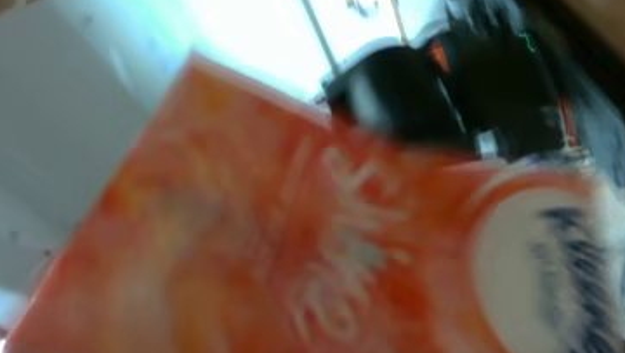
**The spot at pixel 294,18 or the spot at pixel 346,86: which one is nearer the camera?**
the spot at pixel 346,86

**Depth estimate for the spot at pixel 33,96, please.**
254 cm

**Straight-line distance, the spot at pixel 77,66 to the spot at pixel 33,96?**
23 cm

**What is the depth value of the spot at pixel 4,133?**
251 cm

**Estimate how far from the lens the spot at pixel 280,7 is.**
259 cm

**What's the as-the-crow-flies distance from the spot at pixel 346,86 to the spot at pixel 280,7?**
234 cm

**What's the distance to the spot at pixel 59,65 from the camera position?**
257 cm

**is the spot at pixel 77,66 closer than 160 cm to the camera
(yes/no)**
no

